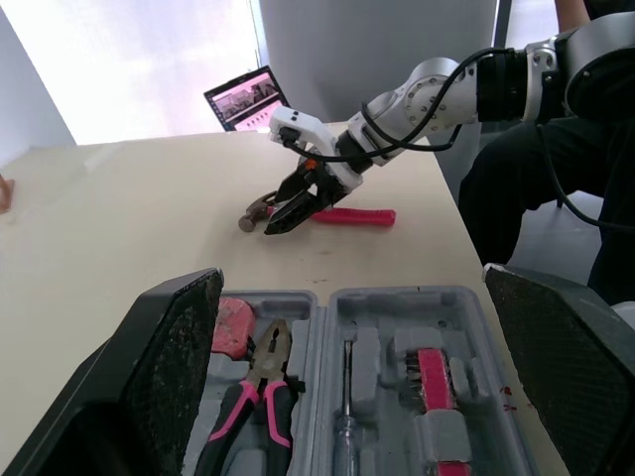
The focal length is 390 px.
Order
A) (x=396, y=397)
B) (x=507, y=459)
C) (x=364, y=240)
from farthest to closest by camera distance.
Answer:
(x=364, y=240) > (x=396, y=397) > (x=507, y=459)

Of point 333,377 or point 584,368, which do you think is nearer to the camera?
point 584,368

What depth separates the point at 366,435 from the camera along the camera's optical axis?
0.774 feet

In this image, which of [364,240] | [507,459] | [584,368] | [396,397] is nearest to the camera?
[584,368]

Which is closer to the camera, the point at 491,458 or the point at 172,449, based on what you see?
the point at 172,449

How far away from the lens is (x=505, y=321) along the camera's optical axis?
0.093m

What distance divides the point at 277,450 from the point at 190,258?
240 mm

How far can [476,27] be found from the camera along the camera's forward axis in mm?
931

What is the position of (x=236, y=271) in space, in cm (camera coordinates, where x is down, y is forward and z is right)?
(3.0, 38.5, -8.4)

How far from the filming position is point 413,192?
0.467m

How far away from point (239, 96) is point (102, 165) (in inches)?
16.43

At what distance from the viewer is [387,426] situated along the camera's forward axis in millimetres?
239

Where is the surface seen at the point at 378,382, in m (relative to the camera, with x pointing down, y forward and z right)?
(0.094, 0.261, 0.038)

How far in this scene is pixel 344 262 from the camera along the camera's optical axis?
0.381 meters

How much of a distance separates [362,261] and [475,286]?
105mm

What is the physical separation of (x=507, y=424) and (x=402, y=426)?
0.059m

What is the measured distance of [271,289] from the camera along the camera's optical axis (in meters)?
0.358

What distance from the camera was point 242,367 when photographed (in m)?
0.280

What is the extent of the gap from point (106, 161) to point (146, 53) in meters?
0.424

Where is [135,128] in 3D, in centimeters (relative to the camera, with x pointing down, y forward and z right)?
(-28.6, 97.9, -47.2)

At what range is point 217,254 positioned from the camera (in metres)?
0.413

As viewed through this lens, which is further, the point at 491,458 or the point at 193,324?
the point at 491,458

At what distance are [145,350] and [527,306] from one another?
0.074 m
